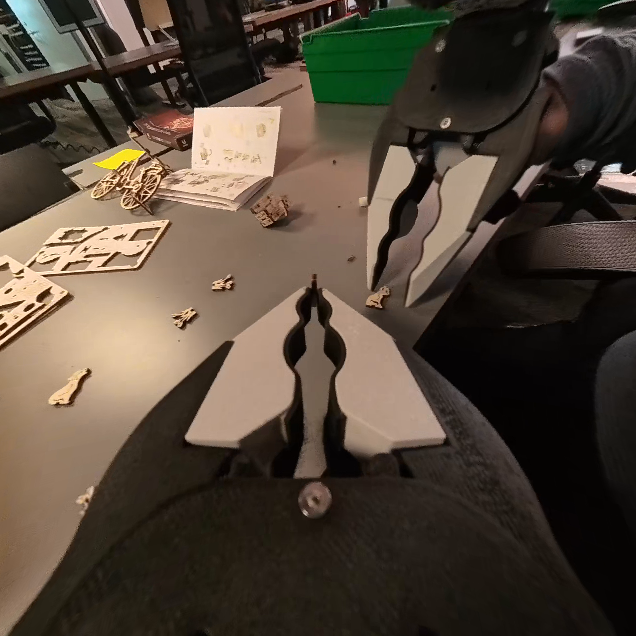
1. What's the camera depth reading for the spot at pixel (582, 505)?
A: 0.342 m
B: 0.175 m
B
2. Which of the two, the spot at pixel (608, 605) or the spot at pixel (530, 180), is further from the camera?
A: the spot at pixel (530, 180)
B: the spot at pixel (608, 605)
A
3. If I drew a straight line from the spot at pixel (530, 180) to the spot at pixel (608, 605), how long would it be?
A: 0.346 m
B: 0.698 m
A
